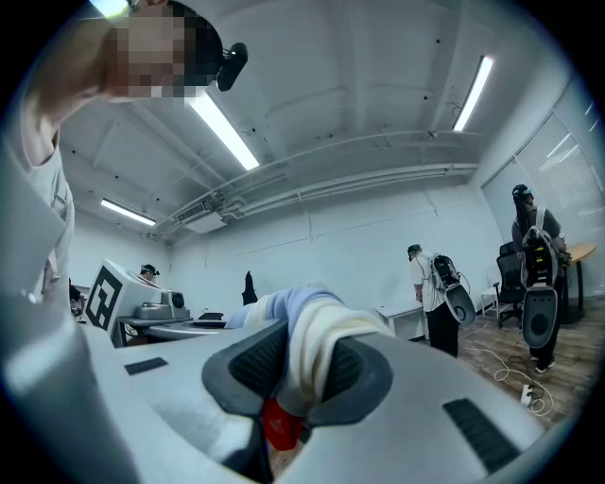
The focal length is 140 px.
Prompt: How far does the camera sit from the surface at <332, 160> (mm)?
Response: 2318

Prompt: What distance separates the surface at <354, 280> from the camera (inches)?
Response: 82.8

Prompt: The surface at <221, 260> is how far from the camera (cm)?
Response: 277.5

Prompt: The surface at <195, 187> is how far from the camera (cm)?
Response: 230.8

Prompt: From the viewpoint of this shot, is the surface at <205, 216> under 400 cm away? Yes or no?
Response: Yes.

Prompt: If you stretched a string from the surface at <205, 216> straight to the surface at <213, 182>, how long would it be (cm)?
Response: 64.6

